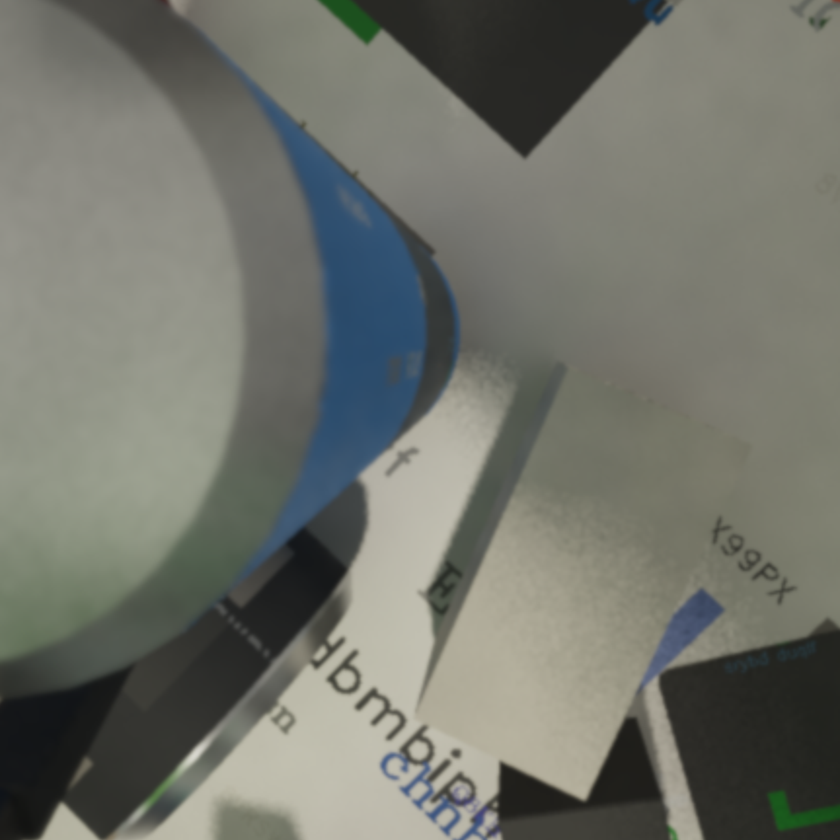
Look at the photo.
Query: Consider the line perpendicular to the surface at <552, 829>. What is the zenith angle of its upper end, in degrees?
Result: Around 0°
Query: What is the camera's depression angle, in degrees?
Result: Around 81°
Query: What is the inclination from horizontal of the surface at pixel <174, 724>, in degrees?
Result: Around 16°
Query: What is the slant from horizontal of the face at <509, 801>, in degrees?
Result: Around 90°
